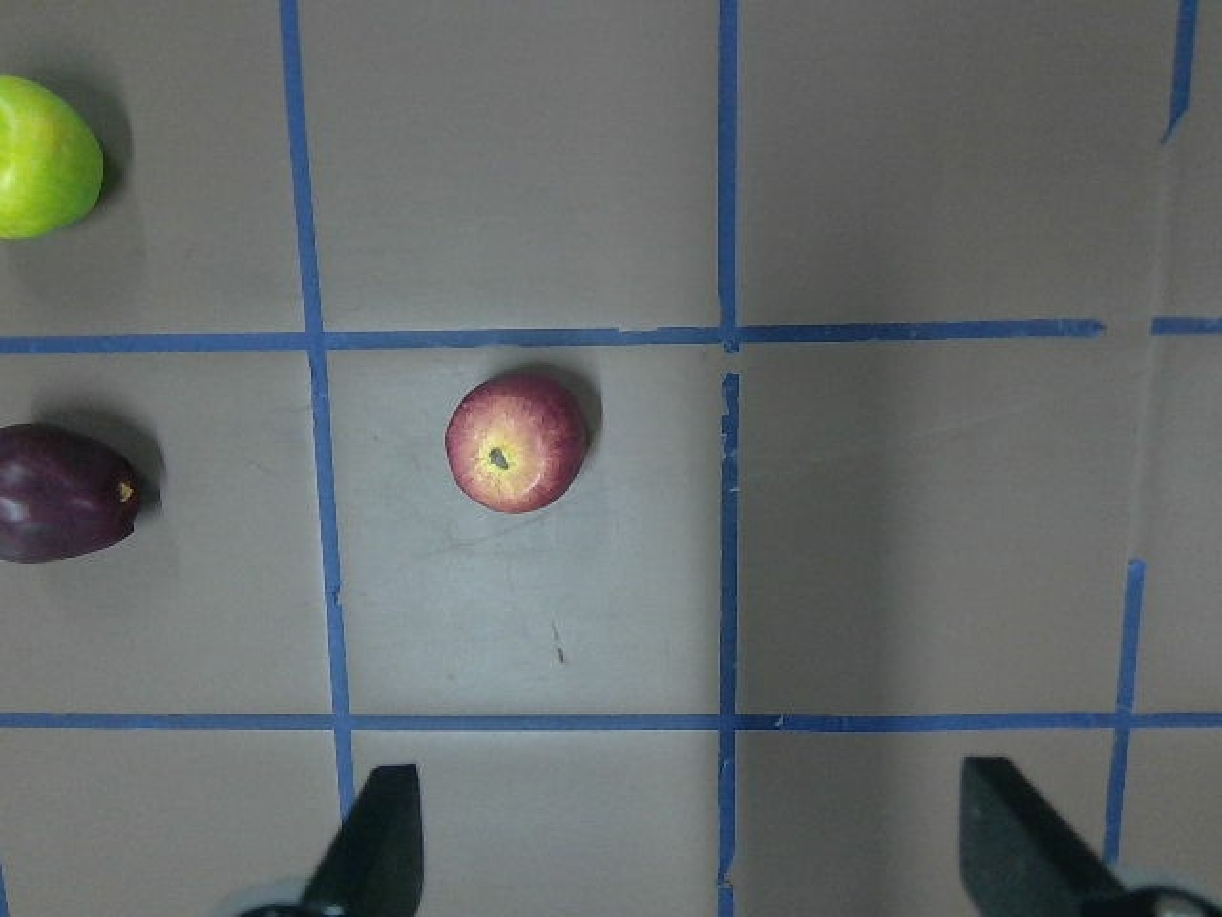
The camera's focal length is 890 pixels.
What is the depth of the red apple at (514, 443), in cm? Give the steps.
True size ≈ 7.4 cm
Opposite edges: (450, 460), (585, 426)
Apparent size = √((585 - 450)² + (460 - 426)²) = 139 px
Distance from the camera = focal length × true size / apparent size = 890 × 7.4 / 139 = 47.4 cm
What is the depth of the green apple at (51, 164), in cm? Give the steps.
True size ≈ 6.8 cm
Opposite edges: (51, 94), (51, 230)
Apparent size = 230 - 94 = 136 px
Distance from the camera = focal length × true size / apparent size = 890 × 6.8 / 136 = 44.5 cm
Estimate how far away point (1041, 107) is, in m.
0.477
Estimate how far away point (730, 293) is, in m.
0.502
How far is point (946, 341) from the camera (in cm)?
50.1
